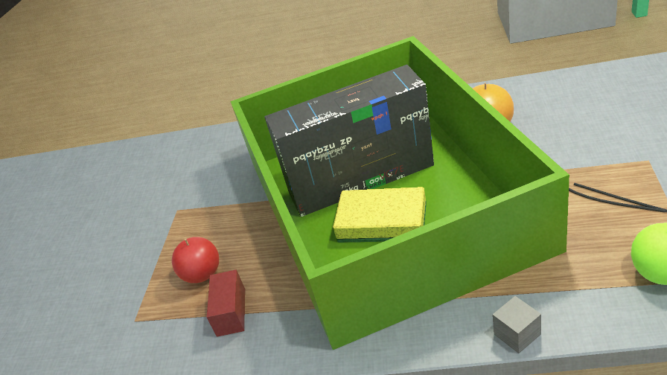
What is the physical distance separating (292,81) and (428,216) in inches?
11.63

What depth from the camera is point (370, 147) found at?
2.844ft

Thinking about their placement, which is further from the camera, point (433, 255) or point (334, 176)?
point (334, 176)

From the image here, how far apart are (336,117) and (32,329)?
0.489m

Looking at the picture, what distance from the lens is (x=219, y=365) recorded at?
0.738 meters

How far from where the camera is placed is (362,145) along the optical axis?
860mm

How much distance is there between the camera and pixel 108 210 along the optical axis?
1.014m

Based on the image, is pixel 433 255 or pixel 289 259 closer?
pixel 433 255

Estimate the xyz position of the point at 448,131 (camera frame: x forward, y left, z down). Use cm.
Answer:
(96.8, -17.4, -8.5)

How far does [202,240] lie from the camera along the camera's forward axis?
830 millimetres

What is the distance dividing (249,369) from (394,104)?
0.378m

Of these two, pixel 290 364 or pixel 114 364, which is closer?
pixel 290 364

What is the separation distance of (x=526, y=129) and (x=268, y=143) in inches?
15.50

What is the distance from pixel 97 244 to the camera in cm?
95.3

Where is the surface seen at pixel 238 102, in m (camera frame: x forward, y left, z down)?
(0.947, 0.140, -0.126)

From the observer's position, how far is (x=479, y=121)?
0.841 metres

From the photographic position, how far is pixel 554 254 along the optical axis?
75.5 cm

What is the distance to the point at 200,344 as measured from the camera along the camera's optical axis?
2.520ft

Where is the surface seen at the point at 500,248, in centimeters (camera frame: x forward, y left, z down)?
(71.7, -18.7, 6.9)

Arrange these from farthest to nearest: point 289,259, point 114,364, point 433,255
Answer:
point 289,259 → point 114,364 → point 433,255

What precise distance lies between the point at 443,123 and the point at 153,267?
1.559 feet

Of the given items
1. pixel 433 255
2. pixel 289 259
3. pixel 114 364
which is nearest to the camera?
pixel 433 255

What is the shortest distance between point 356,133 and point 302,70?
82.64 inches
